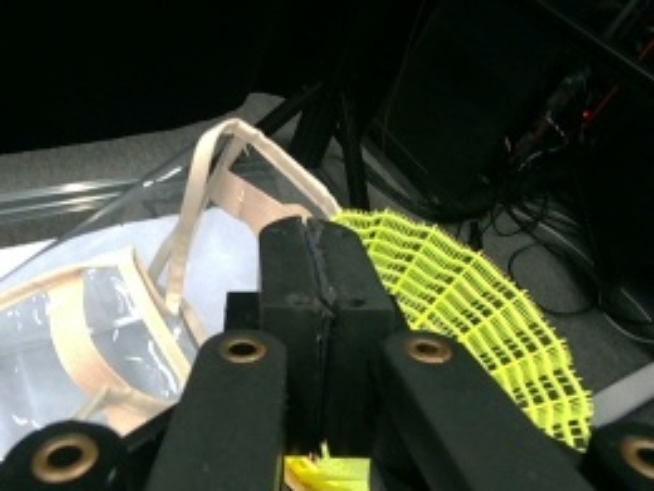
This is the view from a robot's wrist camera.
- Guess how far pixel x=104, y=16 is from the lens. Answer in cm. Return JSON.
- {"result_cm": 107.5}
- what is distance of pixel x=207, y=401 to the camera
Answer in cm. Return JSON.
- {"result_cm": 6.2}
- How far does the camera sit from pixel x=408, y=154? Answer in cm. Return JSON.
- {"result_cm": 174.2}
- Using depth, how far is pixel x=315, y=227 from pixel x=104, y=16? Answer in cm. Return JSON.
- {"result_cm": 115.8}
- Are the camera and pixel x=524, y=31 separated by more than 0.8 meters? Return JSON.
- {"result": true}
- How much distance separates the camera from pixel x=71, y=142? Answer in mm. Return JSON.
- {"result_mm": 1274}
